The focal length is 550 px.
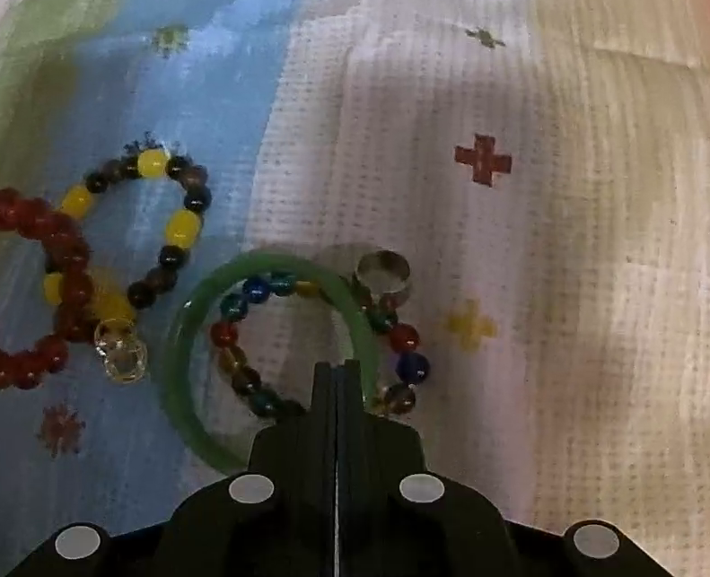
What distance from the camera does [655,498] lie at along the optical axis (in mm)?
141

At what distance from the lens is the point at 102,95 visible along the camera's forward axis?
0.224 metres

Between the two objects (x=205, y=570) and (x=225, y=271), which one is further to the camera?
(x=225, y=271)

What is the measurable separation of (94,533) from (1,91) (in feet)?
0.889

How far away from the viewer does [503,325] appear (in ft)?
0.538

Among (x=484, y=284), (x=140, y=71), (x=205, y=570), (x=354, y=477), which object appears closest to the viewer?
(x=205, y=570)

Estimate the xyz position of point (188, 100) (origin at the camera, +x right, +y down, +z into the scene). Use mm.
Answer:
(-70, -78, 214)

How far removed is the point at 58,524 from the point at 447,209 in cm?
17.9

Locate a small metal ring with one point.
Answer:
[382, 275]

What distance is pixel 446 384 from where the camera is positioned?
0.530ft

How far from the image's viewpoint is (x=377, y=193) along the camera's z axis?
186 mm

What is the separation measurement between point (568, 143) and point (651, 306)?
0.063 m

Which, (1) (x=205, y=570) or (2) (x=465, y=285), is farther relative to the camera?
(2) (x=465, y=285)

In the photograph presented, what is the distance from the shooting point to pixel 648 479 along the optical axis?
143mm

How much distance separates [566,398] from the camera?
0.155m

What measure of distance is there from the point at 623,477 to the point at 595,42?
0.162m

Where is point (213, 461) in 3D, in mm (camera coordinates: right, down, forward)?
(-45, 56, 169)

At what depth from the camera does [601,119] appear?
179 mm
